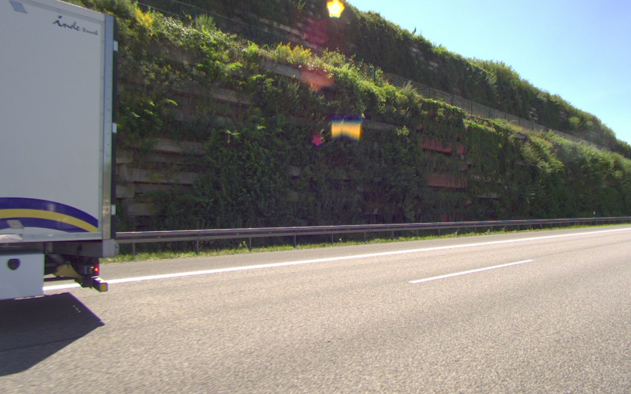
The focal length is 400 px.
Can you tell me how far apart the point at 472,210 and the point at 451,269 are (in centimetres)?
2119

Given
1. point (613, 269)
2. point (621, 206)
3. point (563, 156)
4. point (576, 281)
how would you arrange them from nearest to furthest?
point (576, 281)
point (613, 269)
point (563, 156)
point (621, 206)

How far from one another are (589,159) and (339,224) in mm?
40370

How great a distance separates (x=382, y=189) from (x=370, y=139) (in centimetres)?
287

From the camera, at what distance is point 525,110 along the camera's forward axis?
5111 centimetres

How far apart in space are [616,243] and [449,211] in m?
11.5

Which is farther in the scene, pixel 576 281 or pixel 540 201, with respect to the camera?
pixel 540 201

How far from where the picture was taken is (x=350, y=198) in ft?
70.7

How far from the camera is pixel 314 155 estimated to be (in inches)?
794

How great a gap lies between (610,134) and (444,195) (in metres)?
66.0

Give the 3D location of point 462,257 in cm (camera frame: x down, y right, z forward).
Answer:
(173, 435, 1189)

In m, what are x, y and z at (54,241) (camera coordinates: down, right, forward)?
(0.59, -3.57, 5.53)

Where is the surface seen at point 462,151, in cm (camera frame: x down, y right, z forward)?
(-331, 1114, 3070)

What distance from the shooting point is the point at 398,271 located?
9230 mm

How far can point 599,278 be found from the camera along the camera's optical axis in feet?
28.1

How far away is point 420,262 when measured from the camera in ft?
35.4

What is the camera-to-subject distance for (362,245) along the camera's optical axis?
1539 centimetres

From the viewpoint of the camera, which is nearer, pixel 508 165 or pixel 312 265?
pixel 312 265

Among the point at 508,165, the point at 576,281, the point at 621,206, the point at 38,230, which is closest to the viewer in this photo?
the point at 38,230

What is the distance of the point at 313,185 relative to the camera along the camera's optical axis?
67.8ft

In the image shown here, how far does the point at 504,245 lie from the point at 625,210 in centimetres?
4680

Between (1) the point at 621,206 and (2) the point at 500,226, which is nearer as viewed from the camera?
(2) the point at 500,226

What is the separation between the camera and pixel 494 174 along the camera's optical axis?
3255 cm
